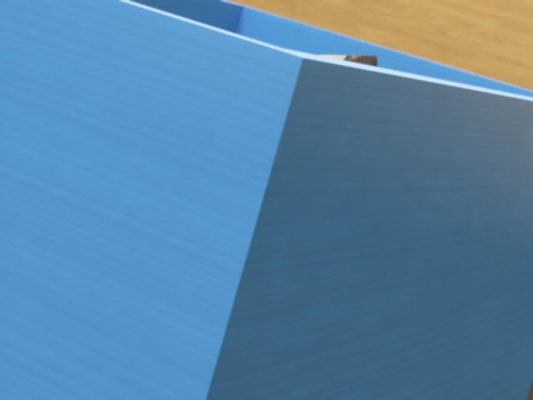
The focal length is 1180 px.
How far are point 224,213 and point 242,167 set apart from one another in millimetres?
11

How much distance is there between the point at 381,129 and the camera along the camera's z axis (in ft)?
0.948

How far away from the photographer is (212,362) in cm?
25.5

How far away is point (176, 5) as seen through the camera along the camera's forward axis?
1.743ft

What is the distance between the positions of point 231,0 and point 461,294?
296.5 cm

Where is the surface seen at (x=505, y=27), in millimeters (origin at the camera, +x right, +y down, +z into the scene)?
(589, -427, 2910)

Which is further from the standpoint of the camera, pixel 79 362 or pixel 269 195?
pixel 79 362

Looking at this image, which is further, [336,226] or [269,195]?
[336,226]

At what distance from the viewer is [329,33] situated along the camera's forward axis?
0.559 metres

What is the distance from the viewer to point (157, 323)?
0.261 m

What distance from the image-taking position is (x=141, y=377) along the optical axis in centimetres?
26.4

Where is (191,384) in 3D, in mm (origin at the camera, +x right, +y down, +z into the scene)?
(-16, 40, 257)

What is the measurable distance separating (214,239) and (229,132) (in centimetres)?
2.3

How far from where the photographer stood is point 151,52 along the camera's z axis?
0.855ft

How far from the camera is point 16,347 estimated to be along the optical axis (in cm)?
28.1

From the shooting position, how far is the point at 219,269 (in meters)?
0.253

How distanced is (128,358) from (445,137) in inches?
4.60

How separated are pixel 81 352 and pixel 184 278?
0.034m

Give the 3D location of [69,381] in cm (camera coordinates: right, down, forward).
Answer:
(-4.6, 4.2, 27.3)
